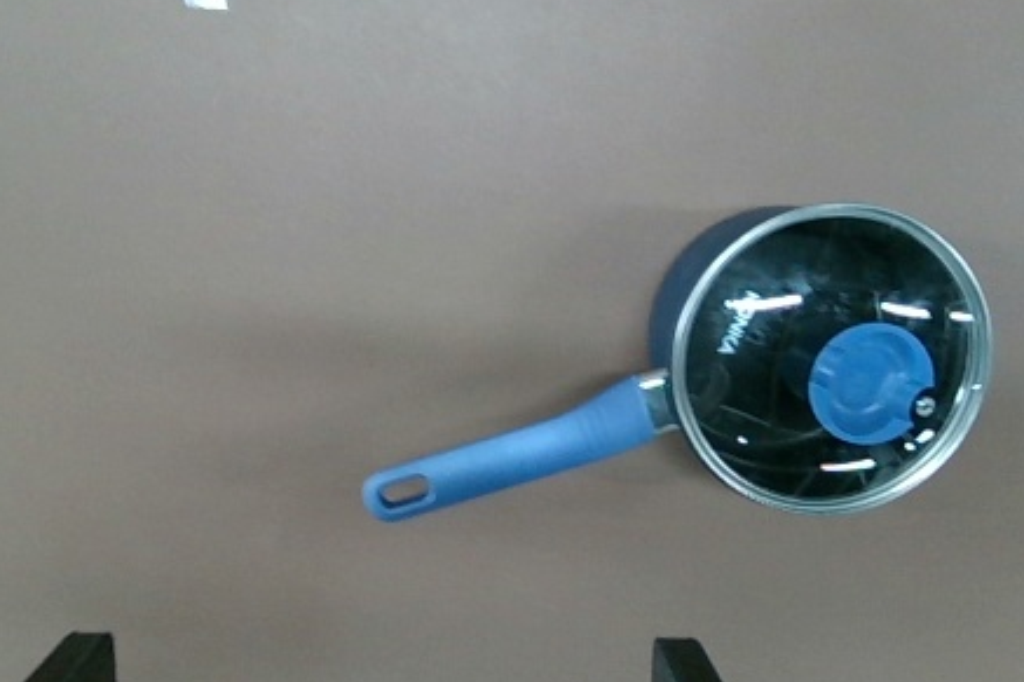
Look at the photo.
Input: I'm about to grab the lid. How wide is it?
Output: Approximately 17.5 cm.
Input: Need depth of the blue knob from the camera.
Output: Approximately 44.2 cm.
